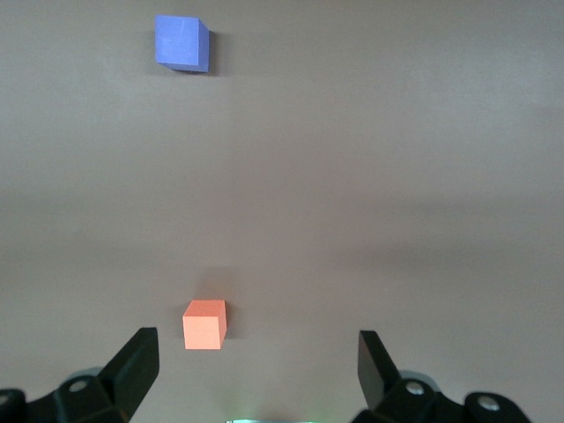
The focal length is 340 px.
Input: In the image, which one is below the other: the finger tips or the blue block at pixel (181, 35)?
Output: The finger tips appear below the blue block at pixel (181, 35) in the image.
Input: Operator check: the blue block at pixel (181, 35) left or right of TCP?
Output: Left.
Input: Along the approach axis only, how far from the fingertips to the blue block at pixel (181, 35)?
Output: Still 32.8 cm.
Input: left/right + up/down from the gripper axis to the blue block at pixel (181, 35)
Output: Go 12.6 cm left and 26.4 cm up.
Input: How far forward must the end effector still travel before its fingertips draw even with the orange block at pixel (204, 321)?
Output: Looks like 38.8 cm.
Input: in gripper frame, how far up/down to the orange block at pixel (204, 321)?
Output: It's 16.7 cm down.
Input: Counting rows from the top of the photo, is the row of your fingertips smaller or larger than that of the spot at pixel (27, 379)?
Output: The row number is smaller for the fingertips.
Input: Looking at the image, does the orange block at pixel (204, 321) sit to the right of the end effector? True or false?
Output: false
